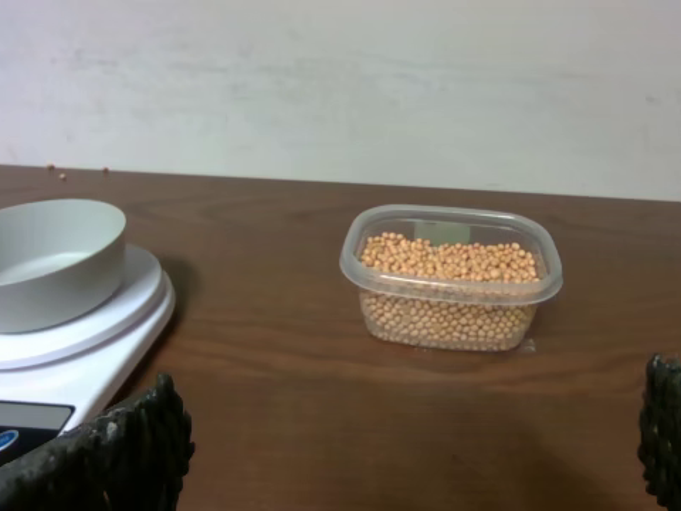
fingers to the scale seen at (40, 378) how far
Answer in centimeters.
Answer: ~29.7 cm.
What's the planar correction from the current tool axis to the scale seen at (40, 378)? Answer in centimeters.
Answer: Left by 22.6 cm; down by 11.7 cm.
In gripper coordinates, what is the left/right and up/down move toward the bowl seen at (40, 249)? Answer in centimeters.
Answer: Left by 28.2 cm; down by 7.2 cm.
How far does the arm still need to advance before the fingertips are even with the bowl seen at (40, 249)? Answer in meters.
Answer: ~0.248 m.
